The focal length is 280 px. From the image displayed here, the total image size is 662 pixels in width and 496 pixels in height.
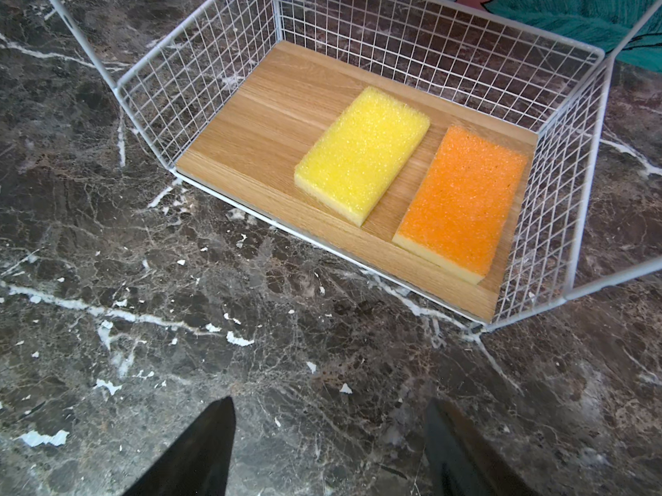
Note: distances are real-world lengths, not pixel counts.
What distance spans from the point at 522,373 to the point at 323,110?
273 mm

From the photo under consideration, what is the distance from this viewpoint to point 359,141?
0.797 feet

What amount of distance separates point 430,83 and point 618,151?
0.199 metres

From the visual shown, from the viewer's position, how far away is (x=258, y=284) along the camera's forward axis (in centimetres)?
22.4

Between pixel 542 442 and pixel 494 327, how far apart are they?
0.075 m

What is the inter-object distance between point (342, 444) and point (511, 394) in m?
0.124

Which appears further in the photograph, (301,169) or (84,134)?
(84,134)

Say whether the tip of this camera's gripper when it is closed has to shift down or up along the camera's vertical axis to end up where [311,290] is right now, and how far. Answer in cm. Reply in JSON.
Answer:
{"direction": "up", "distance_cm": 2.0}

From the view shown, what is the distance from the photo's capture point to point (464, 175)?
0.233 metres

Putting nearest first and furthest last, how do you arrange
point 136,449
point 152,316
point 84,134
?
point 136,449 → point 152,316 → point 84,134

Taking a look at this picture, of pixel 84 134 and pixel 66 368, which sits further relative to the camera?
pixel 84 134

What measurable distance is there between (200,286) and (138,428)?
97mm

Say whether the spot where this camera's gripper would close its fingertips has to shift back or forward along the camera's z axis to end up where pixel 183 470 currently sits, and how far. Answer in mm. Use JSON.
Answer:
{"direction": "back", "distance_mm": 31}

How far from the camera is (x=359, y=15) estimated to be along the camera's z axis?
368mm

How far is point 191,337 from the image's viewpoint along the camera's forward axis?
20.7cm

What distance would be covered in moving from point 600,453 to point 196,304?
0.985 feet

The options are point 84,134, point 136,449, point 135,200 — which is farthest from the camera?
point 84,134

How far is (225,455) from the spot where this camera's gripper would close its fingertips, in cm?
3.2

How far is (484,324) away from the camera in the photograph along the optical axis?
0.692 ft

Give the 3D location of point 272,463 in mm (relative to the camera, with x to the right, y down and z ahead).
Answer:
(-38, 132, 178)

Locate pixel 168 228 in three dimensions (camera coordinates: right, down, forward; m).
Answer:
(-0.142, -0.015, 0.241)

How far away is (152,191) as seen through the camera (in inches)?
10.02

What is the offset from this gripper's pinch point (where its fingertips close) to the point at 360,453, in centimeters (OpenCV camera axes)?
(2.2, 7.4, 8.9)

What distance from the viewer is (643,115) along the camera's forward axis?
30.9 cm

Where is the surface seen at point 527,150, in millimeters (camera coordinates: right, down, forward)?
(186, -87, 271)

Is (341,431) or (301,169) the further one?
(301,169)

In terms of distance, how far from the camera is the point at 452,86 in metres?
0.321
